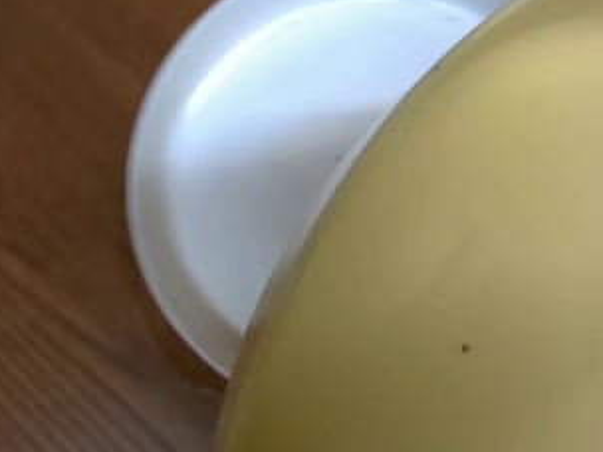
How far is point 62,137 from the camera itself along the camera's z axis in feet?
0.98

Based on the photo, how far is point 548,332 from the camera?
13.6cm

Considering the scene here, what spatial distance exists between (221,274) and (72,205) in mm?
82

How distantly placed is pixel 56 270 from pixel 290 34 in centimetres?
14.9

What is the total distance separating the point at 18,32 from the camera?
309mm

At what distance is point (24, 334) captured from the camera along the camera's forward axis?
286 mm

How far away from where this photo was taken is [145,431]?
27.5 cm

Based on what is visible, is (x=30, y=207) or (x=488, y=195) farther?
(x=30, y=207)

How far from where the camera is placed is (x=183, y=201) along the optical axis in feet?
0.91

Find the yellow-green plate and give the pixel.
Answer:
[566, 312]

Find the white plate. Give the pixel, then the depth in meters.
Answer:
(258, 112), 0.282 meters

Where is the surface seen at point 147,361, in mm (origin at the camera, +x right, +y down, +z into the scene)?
(-69, 61, 280)

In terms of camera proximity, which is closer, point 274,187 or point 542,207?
point 542,207

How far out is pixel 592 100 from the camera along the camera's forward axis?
0.13 metres

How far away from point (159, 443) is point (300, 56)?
0.18m

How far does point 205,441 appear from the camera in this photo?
27.3 centimetres

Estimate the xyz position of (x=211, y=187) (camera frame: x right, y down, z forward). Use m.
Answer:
(-0.040, -0.017, 0.279)

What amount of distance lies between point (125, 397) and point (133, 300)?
4.4cm

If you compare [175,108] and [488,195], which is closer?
[488,195]
